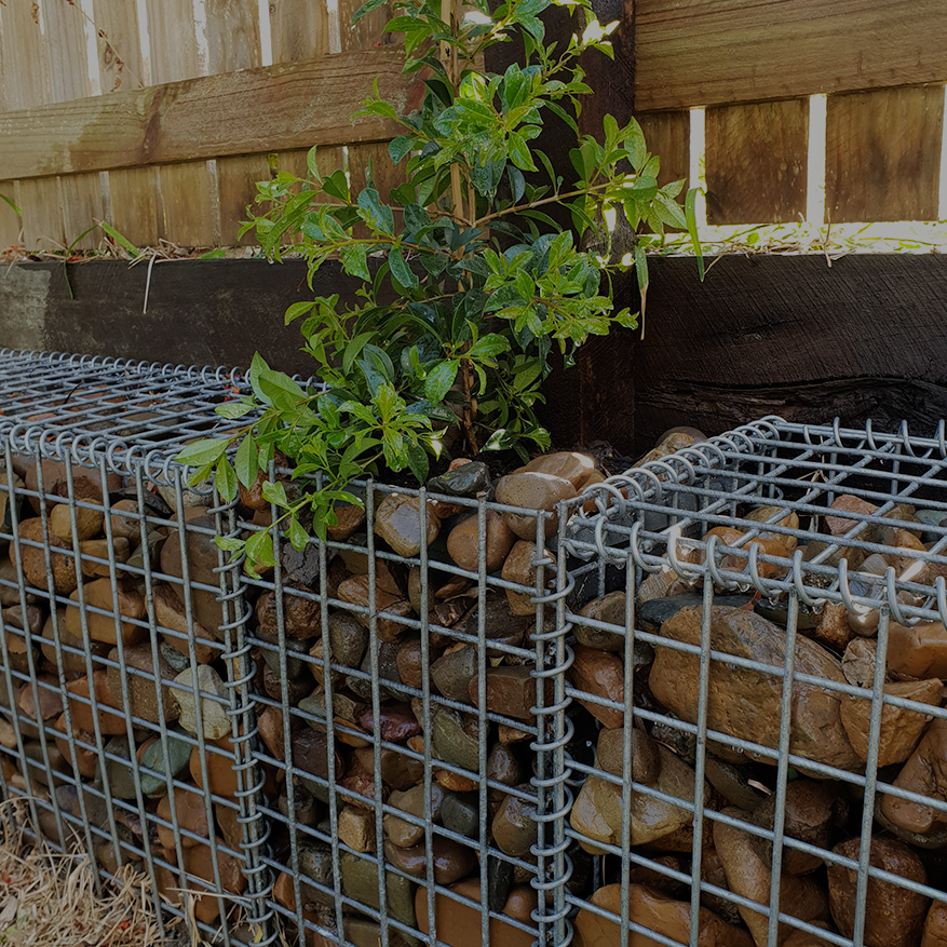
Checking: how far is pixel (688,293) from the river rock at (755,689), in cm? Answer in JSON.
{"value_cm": 65.2}
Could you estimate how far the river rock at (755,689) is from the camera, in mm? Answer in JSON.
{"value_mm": 1195}
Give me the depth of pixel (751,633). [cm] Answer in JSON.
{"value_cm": 119.6}
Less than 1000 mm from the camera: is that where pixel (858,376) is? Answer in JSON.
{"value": false}
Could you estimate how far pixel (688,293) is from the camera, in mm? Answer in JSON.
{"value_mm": 1734}
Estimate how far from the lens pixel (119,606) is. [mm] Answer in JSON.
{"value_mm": 1645}
